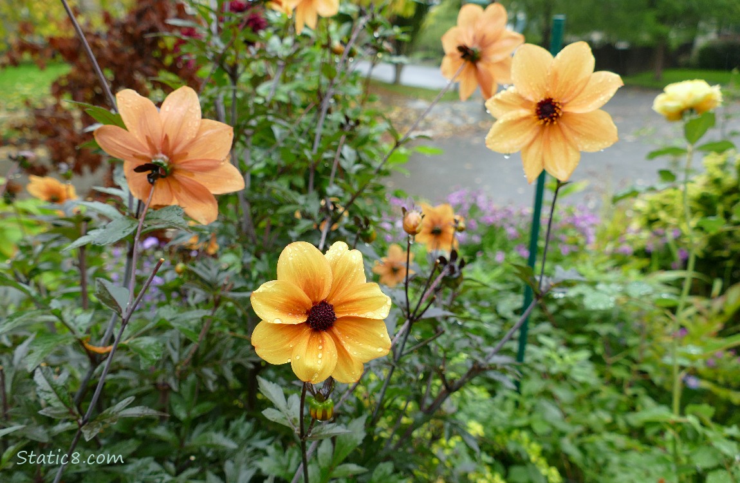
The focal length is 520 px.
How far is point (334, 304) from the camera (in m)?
0.289
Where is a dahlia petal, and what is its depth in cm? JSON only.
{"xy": [213, 175], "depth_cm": 34.1}
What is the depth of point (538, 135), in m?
0.379
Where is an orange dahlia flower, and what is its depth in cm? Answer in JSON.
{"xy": [173, 152], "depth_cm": 32.8}
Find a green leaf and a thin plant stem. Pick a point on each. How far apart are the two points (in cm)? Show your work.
Green leaf: pixel (107, 233), depth ≈ 30.7 cm
Thin plant stem: pixel (401, 142), depth ≈ 50.2 cm
Offset in the image plane ≈ 20.6 cm
Depth offset = 50.2 − 30.7 = 19.5 cm
Total distance = √(offset in the image plane² + depth offset²) = √(20.6² + 19.5²) = 28.4 cm
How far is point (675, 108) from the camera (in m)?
0.630
